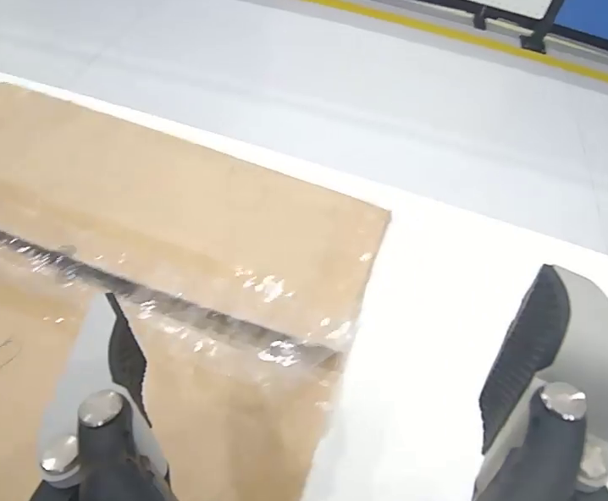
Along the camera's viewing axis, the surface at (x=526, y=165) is 4.9 feet out.
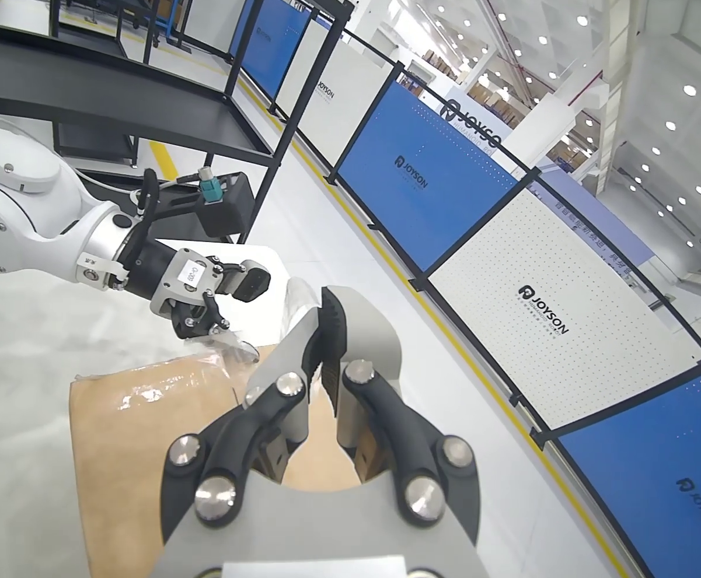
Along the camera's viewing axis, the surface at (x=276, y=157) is 2.4 feet out.
